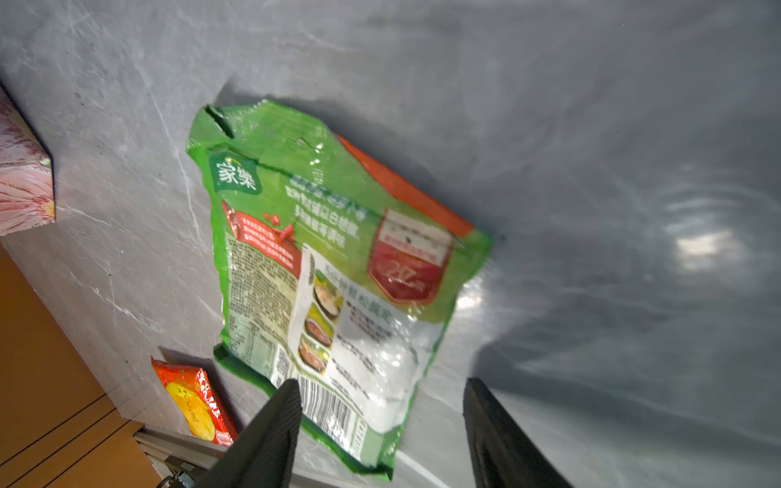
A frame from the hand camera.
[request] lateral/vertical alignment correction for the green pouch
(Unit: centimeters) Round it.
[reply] 1 centimetre to the left and 4 centimetres up
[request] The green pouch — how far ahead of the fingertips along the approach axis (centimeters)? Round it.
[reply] 2 centimetres
